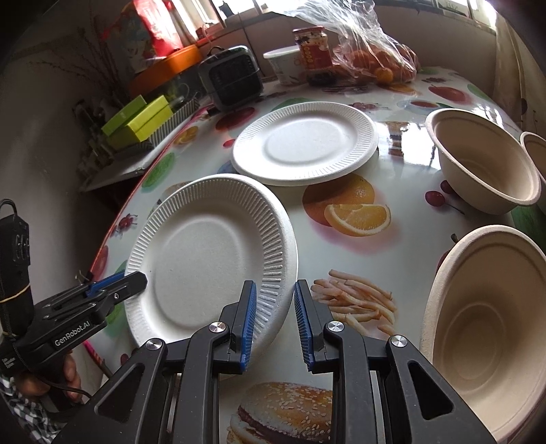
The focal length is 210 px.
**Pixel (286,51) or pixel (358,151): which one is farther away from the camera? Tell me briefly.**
Probably pixel (286,51).

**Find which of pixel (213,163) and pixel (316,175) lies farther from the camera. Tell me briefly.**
Pixel (213,163) is the farther one.

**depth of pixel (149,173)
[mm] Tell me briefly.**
Depth: 355 millimetres.

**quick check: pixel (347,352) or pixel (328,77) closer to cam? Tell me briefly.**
Closer: pixel (347,352)

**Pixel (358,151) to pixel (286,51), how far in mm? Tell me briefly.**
329 millimetres

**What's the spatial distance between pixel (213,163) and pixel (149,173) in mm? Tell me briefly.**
About 176 millimetres, straight-line.

